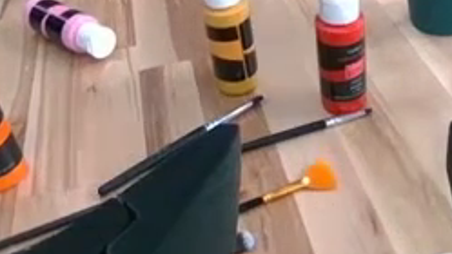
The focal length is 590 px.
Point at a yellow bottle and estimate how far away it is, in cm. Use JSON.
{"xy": [229, 28], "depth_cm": 42.0}
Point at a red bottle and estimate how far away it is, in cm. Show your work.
Position in the image: (340, 42)
Edges: (317, 45), (366, 44)
Apparent size = sqrt((366 - 317)^2 + (45 - 44)^2) = 49 px
True size: about 3.3 cm
Depth = focal length * true size / apparent size = 590 * 3.3 / 49 = 39.7 cm
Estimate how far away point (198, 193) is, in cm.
7.6
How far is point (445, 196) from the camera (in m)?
0.361
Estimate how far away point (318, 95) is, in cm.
44.9
